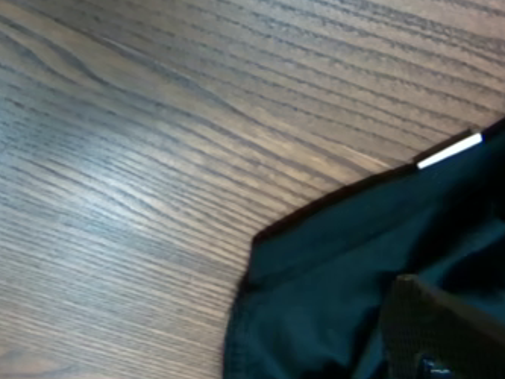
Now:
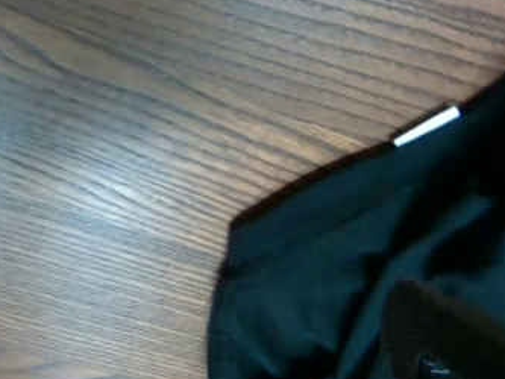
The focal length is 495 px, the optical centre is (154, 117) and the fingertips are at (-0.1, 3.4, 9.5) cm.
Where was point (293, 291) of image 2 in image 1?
[311, 307]
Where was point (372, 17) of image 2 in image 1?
[406, 44]
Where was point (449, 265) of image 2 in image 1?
[467, 285]
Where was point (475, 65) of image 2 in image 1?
[501, 94]
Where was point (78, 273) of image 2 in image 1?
[100, 281]
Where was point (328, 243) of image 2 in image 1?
[348, 261]
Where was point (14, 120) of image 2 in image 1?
[50, 129]
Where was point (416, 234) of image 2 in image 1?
[435, 255]
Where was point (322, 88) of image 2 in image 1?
[352, 110]
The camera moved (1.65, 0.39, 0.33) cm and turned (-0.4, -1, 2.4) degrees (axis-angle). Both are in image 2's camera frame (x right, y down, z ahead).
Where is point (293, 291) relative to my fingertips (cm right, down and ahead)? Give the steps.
Same point in image 1: (311, 307)
Lens distortion: small
Without the rotation = (311, 307) rotated by (0.4, 1, -2.4) degrees = (328, 297)
Disparity in x = 328 − 293 = 35 px
Pixels from centre = 328 − 154 = 174 px
Depth = (focal length × move right − pixels from centre × move ahead) / disparity = (495 × 1.65 − 174 × 0.33) / 35 = (816.75 − 57.42) / 35 = 759.33 / 35 = 21.7 cm
Right of the camera = (x − centre x) × depth / focal length = (293 − 154) × 21.7 / 495 = 6.1 cm
Down from the camera = (y − centre y) × depth / focal length = (291 − 117) × 21.7 / 495 = 7.6 cm
Offset = (right, down, depth) − fingertips = (6.1, 7.6, 21.7) − (-0.1, 3.4, 9.5) = (6.2, 4.2, 12.2) cm
Between the fingers? no
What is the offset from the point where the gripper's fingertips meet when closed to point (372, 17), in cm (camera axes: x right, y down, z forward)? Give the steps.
Same point in image 1: (406, 44)
Lens distortion: small
Without the rotation = (406, 44) rotated by (0.4, 1, -2.4) degrees = (414, 29)
Disparity in x = 414 − 372 = 42 px
Pixels from centre = 414 − 154 = 260 px
Depth = (focal length × move right − pixels from centre × move ahead) / disparity = (495 × 1.65 − 260 × 0.33) / 42 = (816.75 − 85.8) / 42 = 730.95 / 42 = 17.4 cm
Right of the camera = (x − centre x) × depth / focal length = (372 − 154) × 17.4 / 495 = 7.7 cm
Down from the camera = (y − centre y) × depth / focal length = (17 − 117) × 17.4 / 495 = -3.5 cm
Offset = (right, down, depth) − fingertips = (7.7, -3.5, 17.4) − (-0.1, 3.4, 9.5) = (7.8, -6.9, 7.9) cm
Between the fingers? no
